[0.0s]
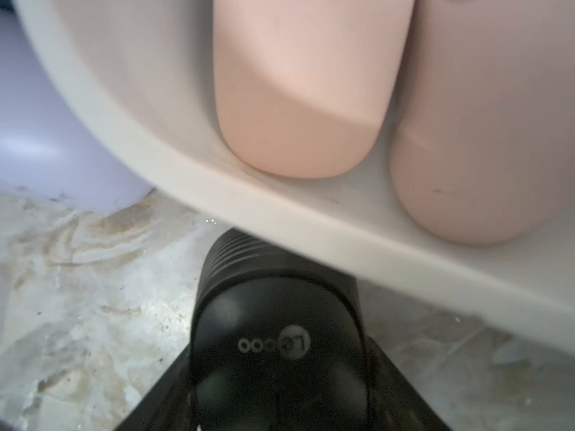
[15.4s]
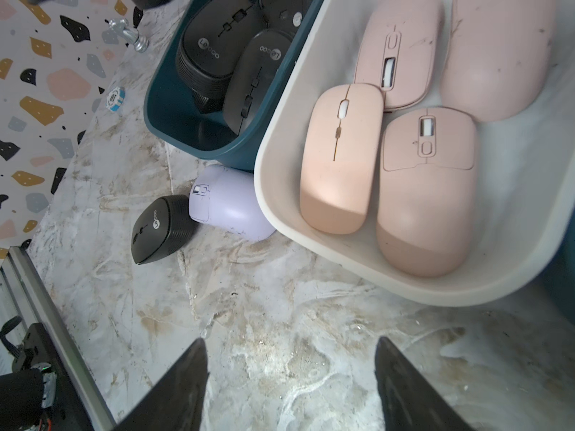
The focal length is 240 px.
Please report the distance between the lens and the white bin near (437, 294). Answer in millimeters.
108

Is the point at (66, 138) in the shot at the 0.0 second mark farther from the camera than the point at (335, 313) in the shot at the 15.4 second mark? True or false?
False

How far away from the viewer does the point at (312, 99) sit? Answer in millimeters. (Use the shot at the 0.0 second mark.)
71

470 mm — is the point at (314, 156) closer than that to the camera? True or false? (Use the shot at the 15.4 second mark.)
True

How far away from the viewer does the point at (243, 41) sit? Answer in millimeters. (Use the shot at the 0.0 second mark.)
67

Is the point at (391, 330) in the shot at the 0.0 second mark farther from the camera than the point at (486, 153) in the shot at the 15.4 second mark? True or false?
False

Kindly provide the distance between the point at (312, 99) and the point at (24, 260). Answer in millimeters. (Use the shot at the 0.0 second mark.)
135

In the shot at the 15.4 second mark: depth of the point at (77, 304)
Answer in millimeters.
342

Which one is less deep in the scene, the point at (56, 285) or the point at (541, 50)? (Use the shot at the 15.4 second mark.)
point at (541, 50)

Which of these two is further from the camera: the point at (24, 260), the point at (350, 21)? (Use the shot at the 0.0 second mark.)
point at (24, 260)

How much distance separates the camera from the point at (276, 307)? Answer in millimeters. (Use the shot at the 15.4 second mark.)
212

